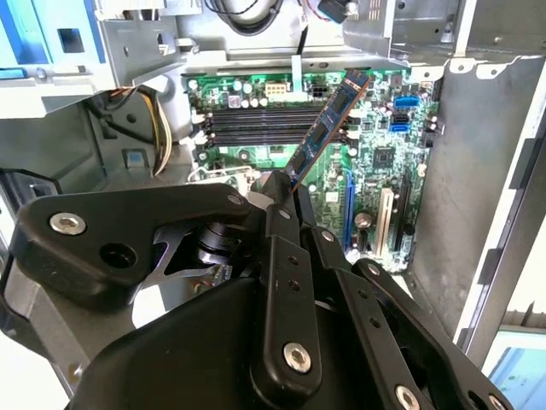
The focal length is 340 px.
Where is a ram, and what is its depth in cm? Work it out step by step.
Position in the image: (328, 124)
Opposite edges: (290, 175), (362, 73)
Size in pixels = sqrt((362 - 290)^2 + (175 - 73)^2) = 125 px
Real size ≈ 5.4 cm
Distance from the camera = focal length * real size / size in pixels = 340 * 5.4 / 125 = 14.7 cm
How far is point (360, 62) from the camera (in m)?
0.320
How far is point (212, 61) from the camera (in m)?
0.319
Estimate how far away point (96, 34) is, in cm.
16.7
